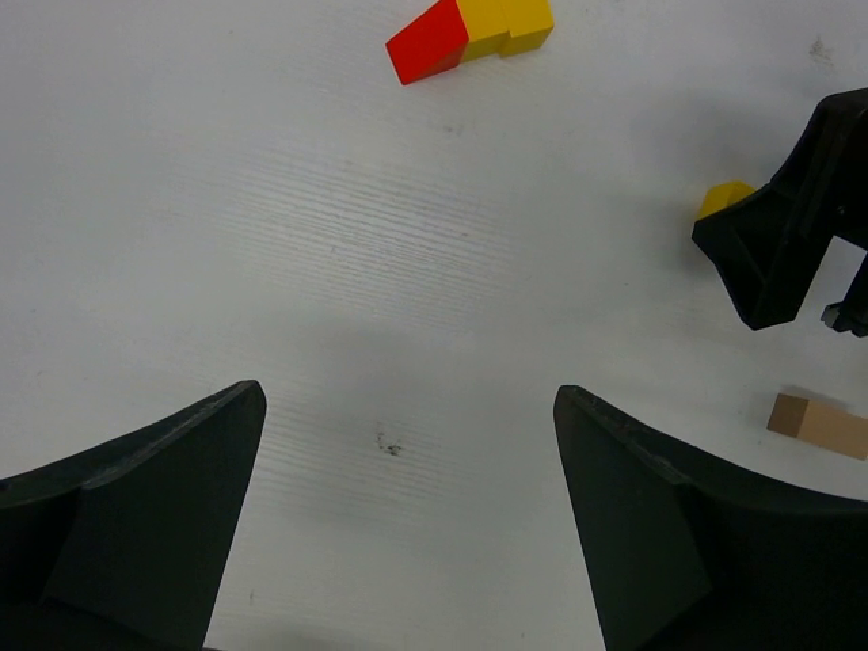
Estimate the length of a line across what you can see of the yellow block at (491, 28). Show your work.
Physical size ~ 2.2 cm
Edge pixels: (467, 30), (508, 27)
Size in the image = sqrt((508 - 467)**2 + (30 - 27)**2) = 41 px
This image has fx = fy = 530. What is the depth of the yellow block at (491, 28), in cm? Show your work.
Depth = focal length * physical size / size in the image = 530 * 2.2 / 41 = 28.4 cm
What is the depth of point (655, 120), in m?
0.314
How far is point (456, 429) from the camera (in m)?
0.311
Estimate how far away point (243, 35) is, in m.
0.284
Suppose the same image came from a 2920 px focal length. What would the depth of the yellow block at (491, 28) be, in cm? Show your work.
Depth = focal length * physical size / size in the image = 2920 * 2.2 / 41 = 156.7 cm
